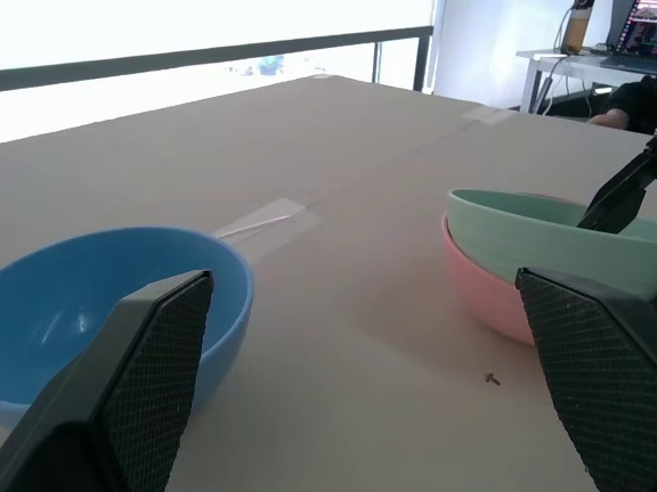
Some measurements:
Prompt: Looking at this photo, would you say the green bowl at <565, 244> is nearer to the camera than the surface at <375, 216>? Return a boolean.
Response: True

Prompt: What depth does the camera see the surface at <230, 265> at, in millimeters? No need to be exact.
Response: 235 millimeters

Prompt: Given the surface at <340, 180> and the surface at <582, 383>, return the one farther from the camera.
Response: The surface at <340, 180>

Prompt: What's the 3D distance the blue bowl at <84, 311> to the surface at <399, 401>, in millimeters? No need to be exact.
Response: 184 millimeters

